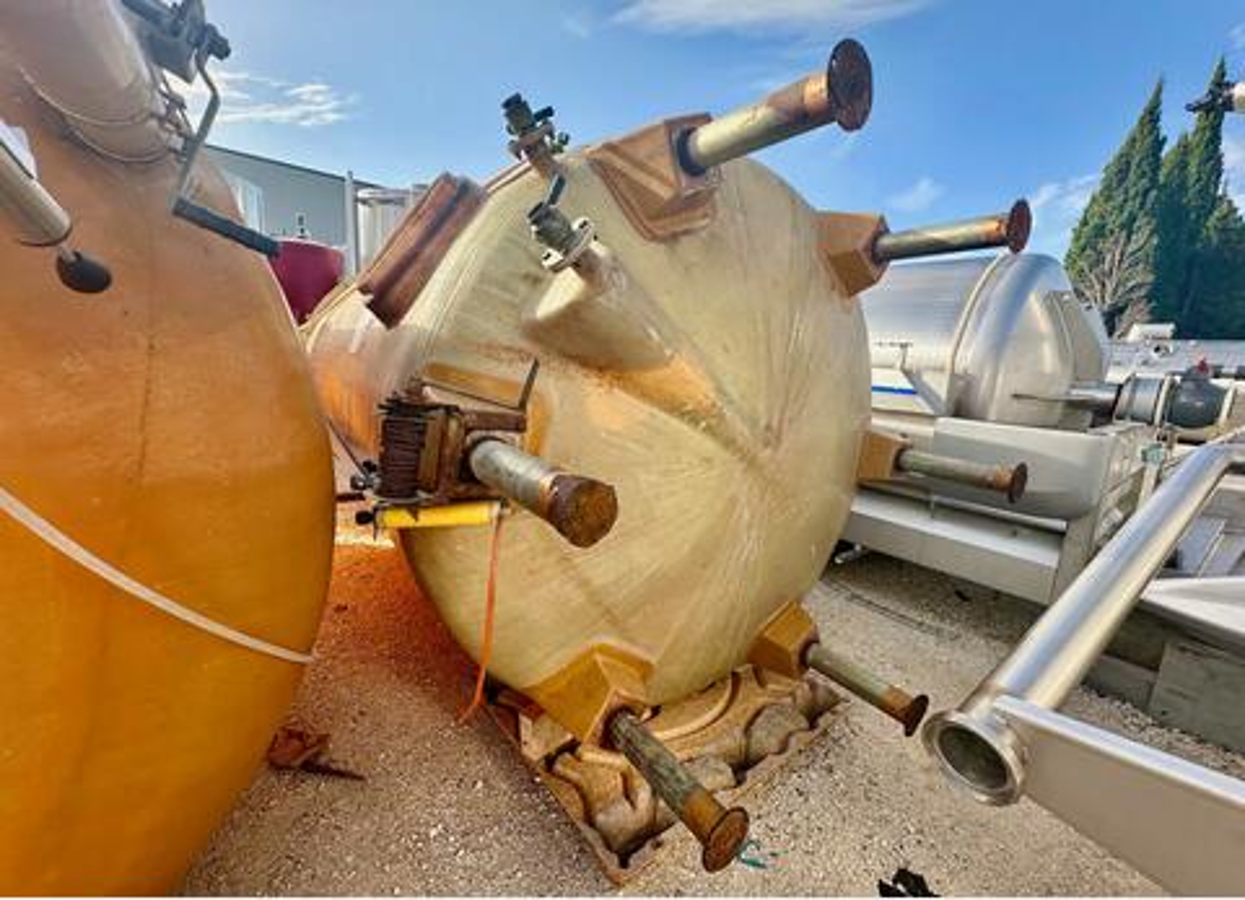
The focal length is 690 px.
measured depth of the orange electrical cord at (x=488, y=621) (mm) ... 1959
